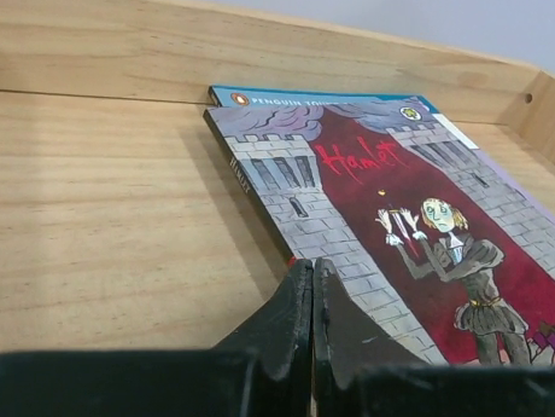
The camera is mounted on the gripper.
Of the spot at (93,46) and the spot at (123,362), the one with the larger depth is the spot at (93,46).
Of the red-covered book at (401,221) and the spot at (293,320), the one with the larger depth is the red-covered book at (401,221).
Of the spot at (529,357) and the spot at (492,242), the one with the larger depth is the spot at (492,242).
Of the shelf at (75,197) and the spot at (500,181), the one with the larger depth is the spot at (500,181).
